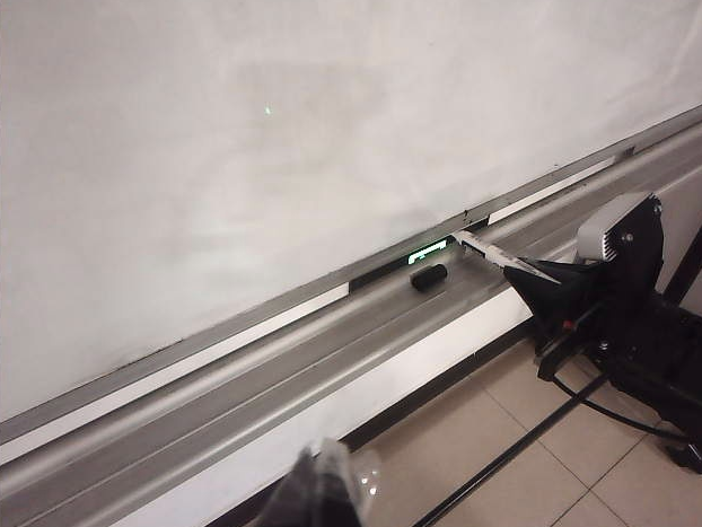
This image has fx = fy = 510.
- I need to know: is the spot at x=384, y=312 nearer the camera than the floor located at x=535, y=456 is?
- Yes
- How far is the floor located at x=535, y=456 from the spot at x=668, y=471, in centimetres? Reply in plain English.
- They're about 33.8 cm apart.
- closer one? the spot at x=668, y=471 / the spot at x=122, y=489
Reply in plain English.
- The spot at x=122, y=489 is in front.
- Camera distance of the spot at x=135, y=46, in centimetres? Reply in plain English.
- The depth is 23.5 cm.
